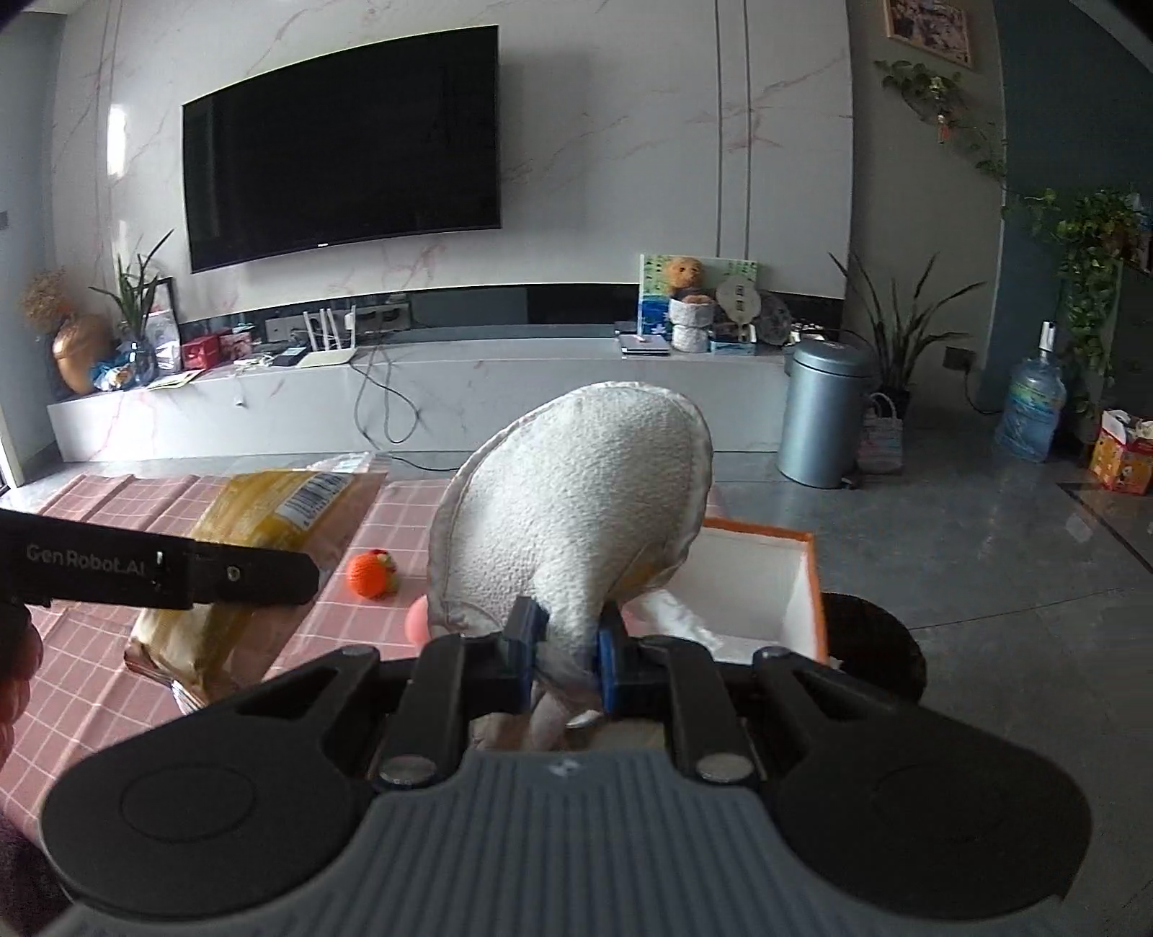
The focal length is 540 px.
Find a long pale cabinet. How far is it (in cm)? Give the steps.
Location: (433, 397)
Edges: (417, 344), (420, 455)
Span in the image = √((420 - 417)² + (455 - 344)²) = 111 px
Physical span ≈ 35.5 cm
Depth = focal length × physical span / span in the image = 540 × 35.5 / 111 = 172.7 cm
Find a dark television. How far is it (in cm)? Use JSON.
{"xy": [339, 145], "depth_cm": 134.4}
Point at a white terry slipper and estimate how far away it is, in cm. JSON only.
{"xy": [570, 505], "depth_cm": 13.6}
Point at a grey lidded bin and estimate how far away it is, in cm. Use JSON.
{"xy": [822, 411], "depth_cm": 134.2}
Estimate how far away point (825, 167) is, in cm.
141.0
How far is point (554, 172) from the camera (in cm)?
148.1
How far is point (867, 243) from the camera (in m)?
1.527
